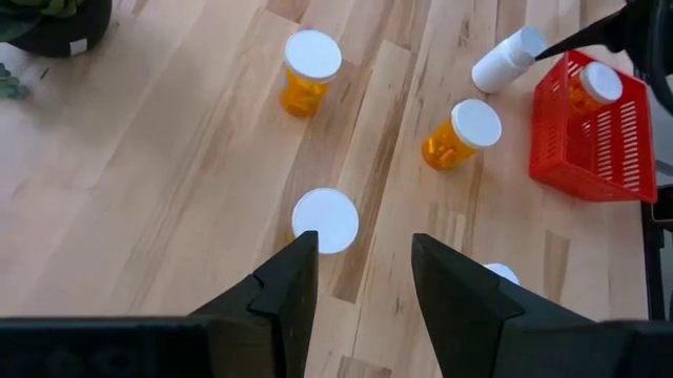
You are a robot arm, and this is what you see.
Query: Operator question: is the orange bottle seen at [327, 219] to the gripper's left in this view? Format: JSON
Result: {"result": true}
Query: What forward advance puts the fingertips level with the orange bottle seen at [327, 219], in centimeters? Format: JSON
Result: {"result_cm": 11.1}
